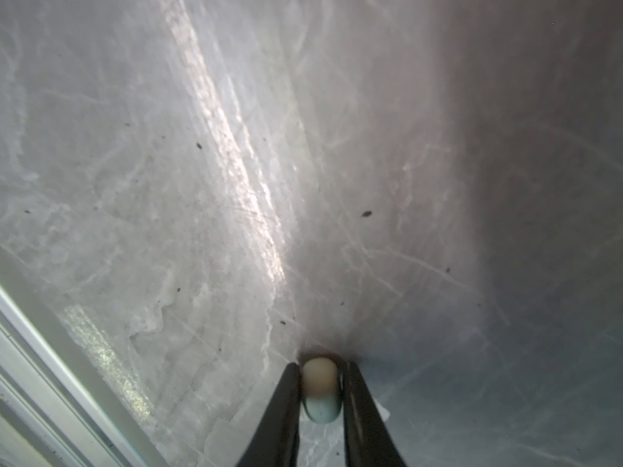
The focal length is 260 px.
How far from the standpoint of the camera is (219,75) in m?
0.07

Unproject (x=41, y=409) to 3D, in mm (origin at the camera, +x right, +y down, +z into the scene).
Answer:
(-148, 91, 153)

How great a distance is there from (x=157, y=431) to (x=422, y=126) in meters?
0.17

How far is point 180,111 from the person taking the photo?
0.236 ft

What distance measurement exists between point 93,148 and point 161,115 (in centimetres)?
2.6

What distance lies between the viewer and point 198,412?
0.410 ft

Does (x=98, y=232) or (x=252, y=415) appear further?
(x=252, y=415)

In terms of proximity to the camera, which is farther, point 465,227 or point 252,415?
point 252,415

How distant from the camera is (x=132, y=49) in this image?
0.222 ft

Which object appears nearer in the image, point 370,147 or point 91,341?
point 370,147

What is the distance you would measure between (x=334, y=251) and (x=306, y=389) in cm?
4.7

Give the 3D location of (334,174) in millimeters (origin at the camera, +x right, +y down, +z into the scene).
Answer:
(6, -15, 71)

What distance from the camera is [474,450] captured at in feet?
0.34

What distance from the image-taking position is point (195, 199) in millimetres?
82

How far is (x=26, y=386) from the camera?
0.14m

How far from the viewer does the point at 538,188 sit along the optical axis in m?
0.06

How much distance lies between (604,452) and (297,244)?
13.3 cm
